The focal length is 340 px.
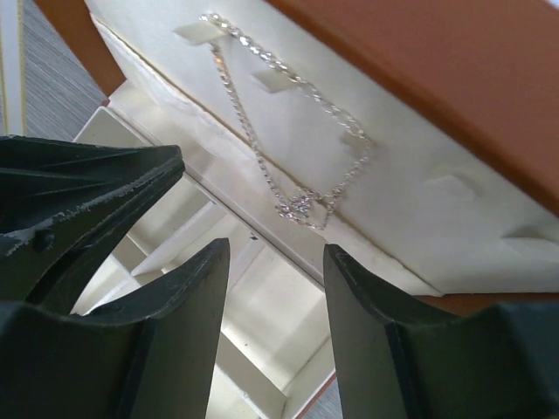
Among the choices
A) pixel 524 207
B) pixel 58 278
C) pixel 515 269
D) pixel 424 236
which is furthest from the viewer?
pixel 58 278

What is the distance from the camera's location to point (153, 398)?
0.069 meters

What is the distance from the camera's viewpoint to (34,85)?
0.294 metres

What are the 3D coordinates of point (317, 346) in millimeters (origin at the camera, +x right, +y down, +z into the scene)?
(28, 104, 260)

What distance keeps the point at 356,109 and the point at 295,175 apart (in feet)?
0.225

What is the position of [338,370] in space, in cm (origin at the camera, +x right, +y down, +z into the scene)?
(1.9, 5.2, 11.0)

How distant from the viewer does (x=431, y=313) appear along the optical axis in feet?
0.232

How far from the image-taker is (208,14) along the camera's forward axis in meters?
0.097

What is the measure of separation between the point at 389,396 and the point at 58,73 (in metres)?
0.346

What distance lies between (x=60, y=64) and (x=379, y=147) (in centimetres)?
31.6

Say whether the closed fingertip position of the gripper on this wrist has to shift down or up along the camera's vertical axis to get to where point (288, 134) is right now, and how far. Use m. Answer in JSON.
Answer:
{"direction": "up", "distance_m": 0.044}

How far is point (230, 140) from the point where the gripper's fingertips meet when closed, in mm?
61

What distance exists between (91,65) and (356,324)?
205mm

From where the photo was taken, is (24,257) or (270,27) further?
(24,257)

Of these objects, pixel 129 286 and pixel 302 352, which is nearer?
pixel 129 286

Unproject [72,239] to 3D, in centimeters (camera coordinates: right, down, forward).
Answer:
(-8.2, 1.2, 13.4)

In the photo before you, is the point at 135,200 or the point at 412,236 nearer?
the point at 412,236

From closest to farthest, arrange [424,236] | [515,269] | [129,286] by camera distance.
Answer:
[515,269]
[424,236]
[129,286]

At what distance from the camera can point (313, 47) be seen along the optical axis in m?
0.077

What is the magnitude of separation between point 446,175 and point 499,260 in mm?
34

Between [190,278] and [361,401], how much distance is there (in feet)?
0.182

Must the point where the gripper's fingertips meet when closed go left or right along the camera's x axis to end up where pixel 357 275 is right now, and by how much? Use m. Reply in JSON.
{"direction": "right", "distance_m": 0.026}

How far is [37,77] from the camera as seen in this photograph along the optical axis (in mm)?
294

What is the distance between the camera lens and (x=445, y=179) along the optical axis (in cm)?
7.9

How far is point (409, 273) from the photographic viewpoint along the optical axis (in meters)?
0.151

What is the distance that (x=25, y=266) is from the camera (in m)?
0.114

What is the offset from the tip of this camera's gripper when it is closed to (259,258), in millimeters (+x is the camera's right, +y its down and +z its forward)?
(-13, 21, 117)
